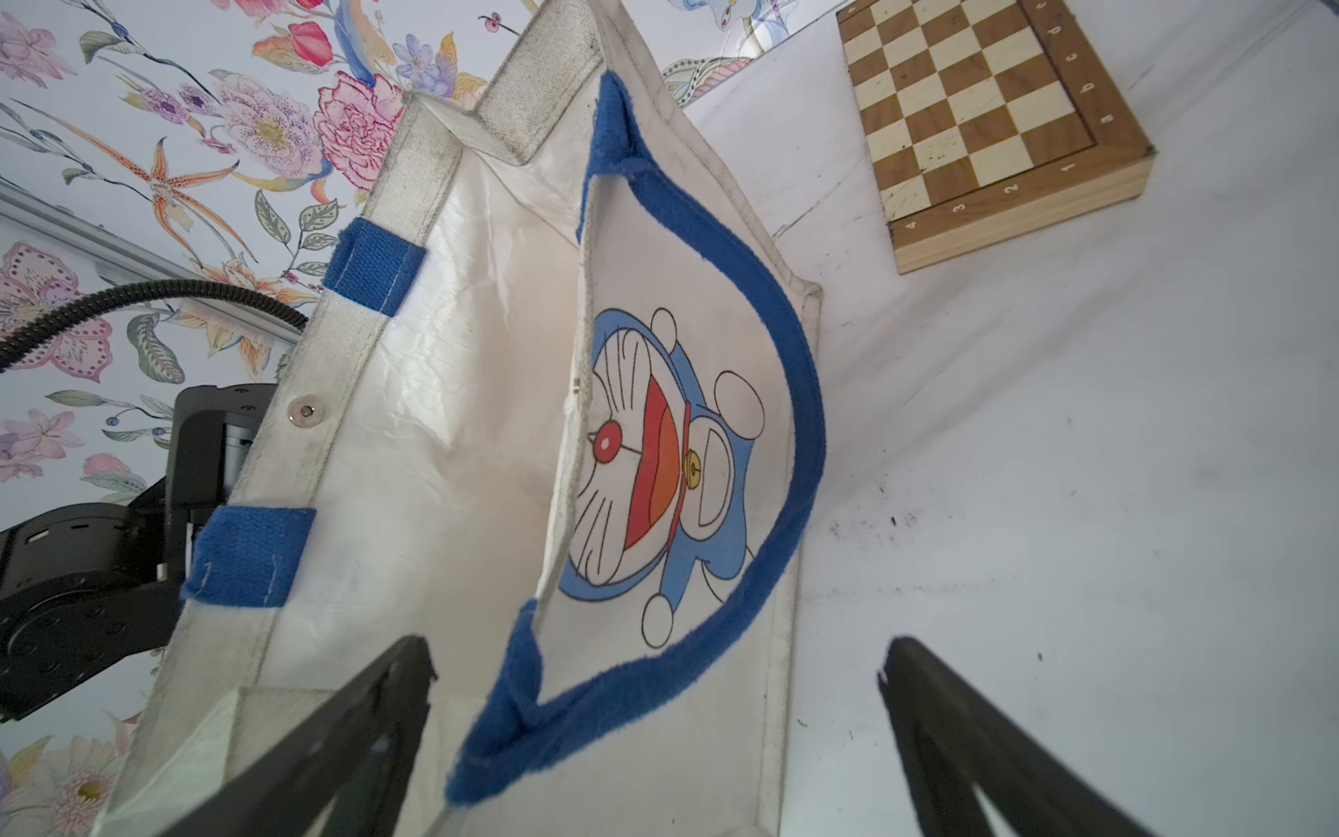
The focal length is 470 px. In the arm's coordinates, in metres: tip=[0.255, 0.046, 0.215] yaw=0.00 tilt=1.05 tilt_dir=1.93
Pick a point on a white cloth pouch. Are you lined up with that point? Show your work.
White cloth pouch: pixel (541, 437)
Spot straight below the gripper: (857, 668)
Error right in the image ≈ -0.170 m
Error up in the image ≈ 0.130 m
Image right, in the arm's axes = (cos(yaw), sin(yaw)) = (cos(0.00), sin(0.00)) = (1.000, 0.000)
Image up, in the arm's axes = (-sin(yaw), cos(yaw)) = (0.000, 1.000)
Move = error right × image right + error up × image up = -0.170 × (1.000, 0.000) + 0.130 × (0.000, 1.000) = (-0.170, 0.130) m
Target = tip + move = (0.255, 0.046) + (-0.170, 0.130) = (0.085, 0.176) m
Length of the move = √((-0.170)² + 0.130²) = 0.214 m
Lined up (within 0.02 m)? 0.214 ≥ 0.02, so no
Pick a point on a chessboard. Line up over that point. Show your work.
Chessboard: pixel (1006, 141)
Spot straight below the gripper: (857, 668)
Error right in the image ≈ 0.138 m
Error up in the image ≈ 0.260 m
Image right, in the arm's axes = (cos(yaw), sin(yaw)) = (cos(0.00), sin(0.00)) = (1.000, 0.000)
Image up, in the arm's axes = (-sin(yaw), cos(yaw)) = (0.000, 1.000)
Move = error right × image right + error up × image up = 0.138 × (1.000, 0.000) + 0.260 × (0.000, 1.000) = (0.138, 0.260) m
Target = tip + move = (0.255, 0.046) + (0.138, 0.260) = (0.393, 0.306) m
Length of the move = √(0.138² + 0.260²) = 0.294 m
Lined up before moving (within 0.02 m)? 0.294 ≥ 0.02, so no
